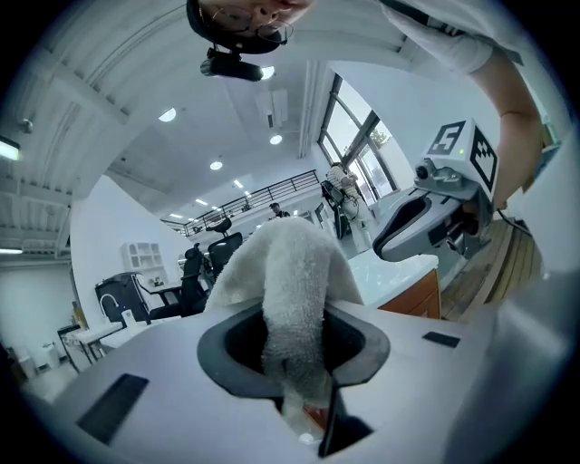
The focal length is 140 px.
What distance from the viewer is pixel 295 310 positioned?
72 millimetres

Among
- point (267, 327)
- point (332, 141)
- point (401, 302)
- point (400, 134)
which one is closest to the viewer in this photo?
point (267, 327)

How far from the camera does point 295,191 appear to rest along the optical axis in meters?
6.30

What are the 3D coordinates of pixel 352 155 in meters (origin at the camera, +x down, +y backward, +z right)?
(-2.763, -4.365, 2.285)

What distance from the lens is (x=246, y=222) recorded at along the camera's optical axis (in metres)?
6.16

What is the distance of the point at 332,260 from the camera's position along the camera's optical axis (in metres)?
0.10

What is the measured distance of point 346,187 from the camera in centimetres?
200.4

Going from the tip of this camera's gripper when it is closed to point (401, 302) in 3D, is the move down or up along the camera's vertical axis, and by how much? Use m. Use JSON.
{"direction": "down", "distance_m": 0.154}

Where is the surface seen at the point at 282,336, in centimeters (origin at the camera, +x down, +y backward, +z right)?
(6.2, -6.9, -0.5)

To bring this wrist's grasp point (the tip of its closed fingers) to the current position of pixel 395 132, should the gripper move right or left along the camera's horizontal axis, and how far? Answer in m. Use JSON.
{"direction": "right", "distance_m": 2.210}

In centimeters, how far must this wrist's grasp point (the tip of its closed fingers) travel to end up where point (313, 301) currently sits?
3.8

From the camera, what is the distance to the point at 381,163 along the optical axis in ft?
10.93

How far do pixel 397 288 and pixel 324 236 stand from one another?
444mm

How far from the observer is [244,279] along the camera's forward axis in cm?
9.9

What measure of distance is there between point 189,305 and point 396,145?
5.16 meters

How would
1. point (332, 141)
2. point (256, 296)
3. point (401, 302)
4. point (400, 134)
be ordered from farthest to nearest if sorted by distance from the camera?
1. point (332, 141)
2. point (400, 134)
3. point (401, 302)
4. point (256, 296)

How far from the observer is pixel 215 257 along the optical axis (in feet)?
5.43

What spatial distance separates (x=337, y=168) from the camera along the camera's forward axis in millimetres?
2011

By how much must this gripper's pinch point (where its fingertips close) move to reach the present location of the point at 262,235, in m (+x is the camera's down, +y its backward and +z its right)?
(-0.050, 0.008, -0.029)

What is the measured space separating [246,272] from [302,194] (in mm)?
6456

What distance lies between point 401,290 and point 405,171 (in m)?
4.01

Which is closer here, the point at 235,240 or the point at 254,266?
the point at 254,266

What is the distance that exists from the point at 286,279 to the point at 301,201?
6451mm

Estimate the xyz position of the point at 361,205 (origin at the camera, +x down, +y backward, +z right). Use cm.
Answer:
(-40.2, -196.3, 109.7)

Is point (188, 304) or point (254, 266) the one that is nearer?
point (254, 266)

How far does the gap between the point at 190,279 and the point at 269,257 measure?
71.13 inches
